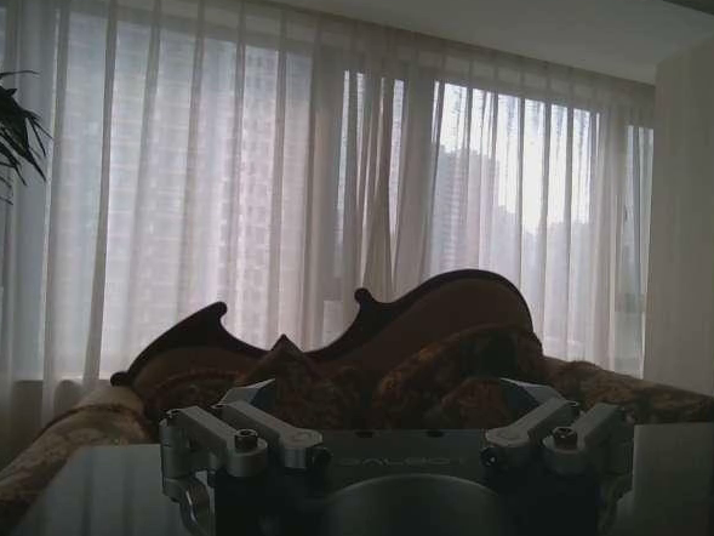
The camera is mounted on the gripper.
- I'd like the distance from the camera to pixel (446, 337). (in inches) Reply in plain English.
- Pixel (446, 337) is at a depth of 74.1 inches.
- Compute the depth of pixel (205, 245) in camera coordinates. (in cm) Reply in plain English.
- The range from the camera to pixel (205, 245) is 230.2 centimeters.
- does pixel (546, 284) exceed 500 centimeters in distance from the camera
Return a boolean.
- False
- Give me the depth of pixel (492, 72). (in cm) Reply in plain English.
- The z-distance from the camera to pixel (492, 72) is 277.7 centimeters.
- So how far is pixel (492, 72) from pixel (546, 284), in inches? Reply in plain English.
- The distance from pixel (492, 72) to pixel (546, 284) is 50.6 inches.
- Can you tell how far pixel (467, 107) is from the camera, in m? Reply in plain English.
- From the lens, pixel (467, 107) is about 2.728 meters away.
